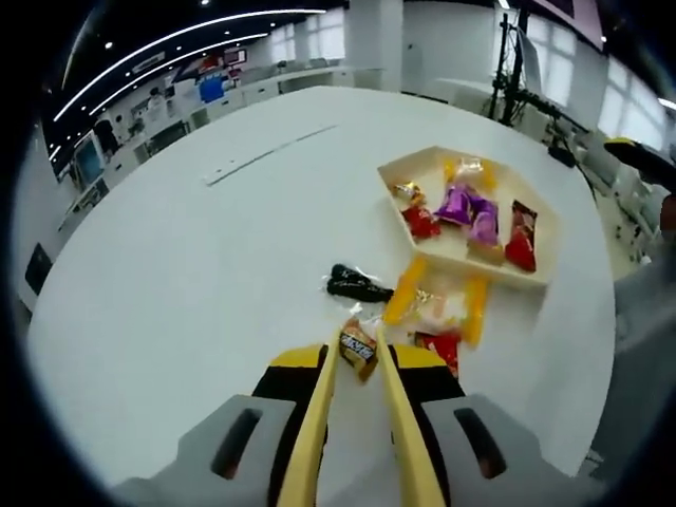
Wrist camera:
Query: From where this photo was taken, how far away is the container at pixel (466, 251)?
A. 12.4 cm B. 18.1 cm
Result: B.
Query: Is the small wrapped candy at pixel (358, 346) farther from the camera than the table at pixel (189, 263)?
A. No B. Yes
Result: A.
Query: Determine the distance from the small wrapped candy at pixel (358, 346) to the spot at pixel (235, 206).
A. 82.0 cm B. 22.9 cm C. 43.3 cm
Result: B.
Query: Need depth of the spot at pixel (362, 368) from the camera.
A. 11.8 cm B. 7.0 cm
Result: A.
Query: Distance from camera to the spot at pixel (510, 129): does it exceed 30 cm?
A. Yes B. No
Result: A.
